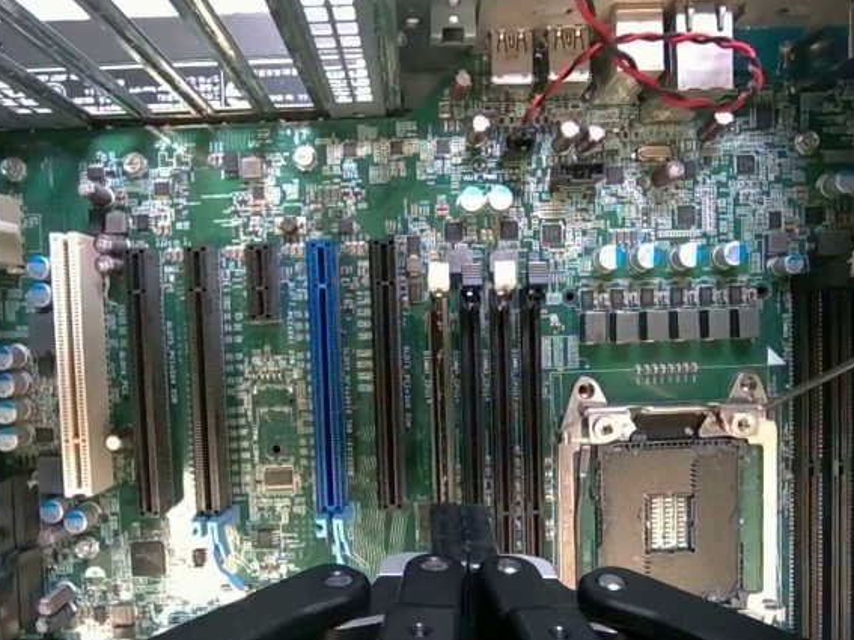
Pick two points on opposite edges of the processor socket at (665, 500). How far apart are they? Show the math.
Real span ≈ 7.9 cm
Endpoints: (556, 503), (779, 497)
Span in pixels = √((779 − 556)² + (503 − 497)²) = 223 px
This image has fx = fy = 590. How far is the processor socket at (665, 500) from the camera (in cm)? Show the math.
Depth = focal length × real span ÷ span in pixels = 590 × 7.9 ÷ 223 = 20.9 cm
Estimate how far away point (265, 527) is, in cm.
20.9
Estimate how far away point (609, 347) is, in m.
0.205
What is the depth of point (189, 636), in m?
0.087
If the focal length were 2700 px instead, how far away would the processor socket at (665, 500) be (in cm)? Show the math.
Depth = focal length × real span ÷ span in pixels = 2700 × 7.9 ÷ 223 = 95.7 cm
